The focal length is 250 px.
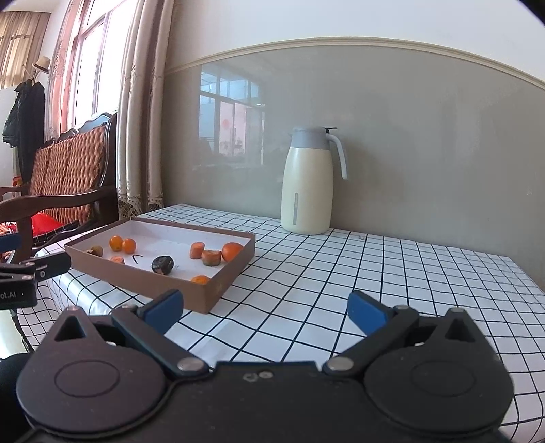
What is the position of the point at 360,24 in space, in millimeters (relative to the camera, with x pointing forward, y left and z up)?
(521, -274, 614)

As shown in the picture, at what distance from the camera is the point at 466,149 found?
1.639 feet

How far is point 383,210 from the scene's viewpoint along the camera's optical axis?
2.127 ft

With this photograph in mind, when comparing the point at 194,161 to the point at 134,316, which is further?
the point at 194,161

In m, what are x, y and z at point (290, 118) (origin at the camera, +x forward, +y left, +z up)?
(0.694, -0.068, 0.338)

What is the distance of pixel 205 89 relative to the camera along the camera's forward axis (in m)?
0.786

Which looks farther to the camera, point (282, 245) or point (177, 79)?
point (177, 79)

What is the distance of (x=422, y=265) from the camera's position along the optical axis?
474 mm

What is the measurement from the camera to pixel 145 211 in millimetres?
914

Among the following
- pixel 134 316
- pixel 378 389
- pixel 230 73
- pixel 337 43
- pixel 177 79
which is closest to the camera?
pixel 378 389

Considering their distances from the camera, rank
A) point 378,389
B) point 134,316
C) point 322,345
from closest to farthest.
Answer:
point 378,389 → point 134,316 → point 322,345

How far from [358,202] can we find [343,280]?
32.5 cm

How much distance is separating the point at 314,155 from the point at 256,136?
0.253 metres

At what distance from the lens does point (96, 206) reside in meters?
0.894

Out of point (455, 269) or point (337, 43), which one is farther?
point (337, 43)

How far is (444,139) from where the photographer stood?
523mm

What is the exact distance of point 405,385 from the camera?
0.045 meters

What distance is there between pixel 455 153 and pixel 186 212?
32.99 inches

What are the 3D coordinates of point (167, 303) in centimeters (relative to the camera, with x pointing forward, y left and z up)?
(10.6, 4.6, -3.2)

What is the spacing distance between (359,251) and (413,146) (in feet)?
1.078

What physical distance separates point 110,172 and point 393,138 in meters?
1.057

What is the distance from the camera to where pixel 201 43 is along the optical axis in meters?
0.747

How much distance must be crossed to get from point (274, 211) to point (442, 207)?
1.654 feet
